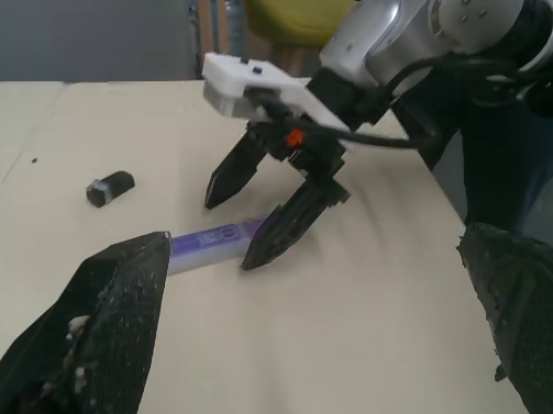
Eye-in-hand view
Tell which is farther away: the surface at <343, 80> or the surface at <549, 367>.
The surface at <343, 80>.
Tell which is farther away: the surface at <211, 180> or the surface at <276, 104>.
The surface at <211, 180>.
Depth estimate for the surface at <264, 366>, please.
24.3 cm.
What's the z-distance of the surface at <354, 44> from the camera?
26.8 cm.
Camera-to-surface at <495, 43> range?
26.0 cm.
